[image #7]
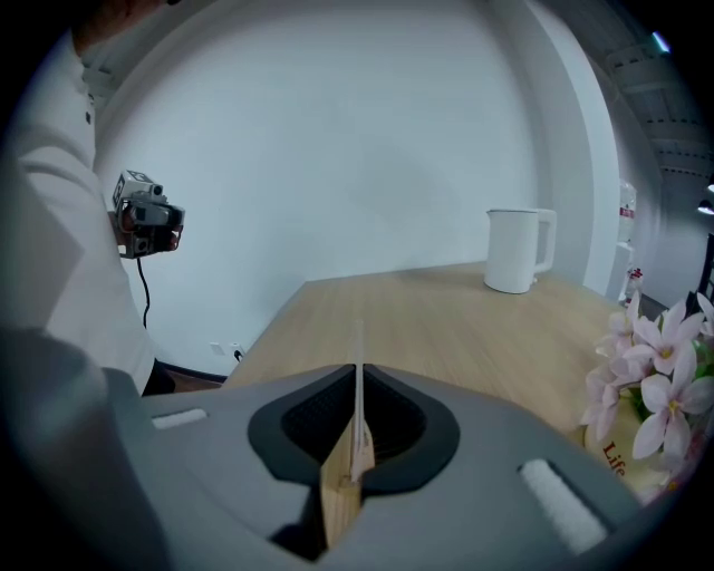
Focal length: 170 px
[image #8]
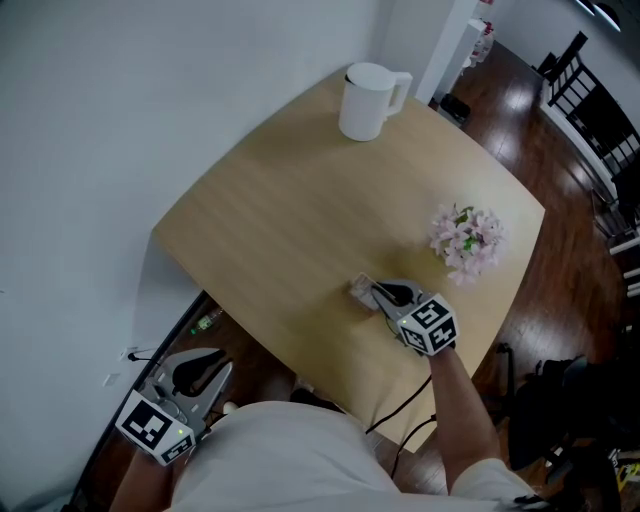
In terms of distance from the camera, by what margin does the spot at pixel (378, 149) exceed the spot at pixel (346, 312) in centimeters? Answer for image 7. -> 8.3
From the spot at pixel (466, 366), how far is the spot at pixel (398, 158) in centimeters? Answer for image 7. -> 65.9
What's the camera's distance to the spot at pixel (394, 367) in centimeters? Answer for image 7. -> 24.9
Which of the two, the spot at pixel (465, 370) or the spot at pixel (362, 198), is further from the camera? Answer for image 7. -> spot at pixel (362, 198)
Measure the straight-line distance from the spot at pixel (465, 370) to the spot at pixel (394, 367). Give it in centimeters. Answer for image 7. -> 11.2
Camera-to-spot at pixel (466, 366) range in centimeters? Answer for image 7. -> 22.2
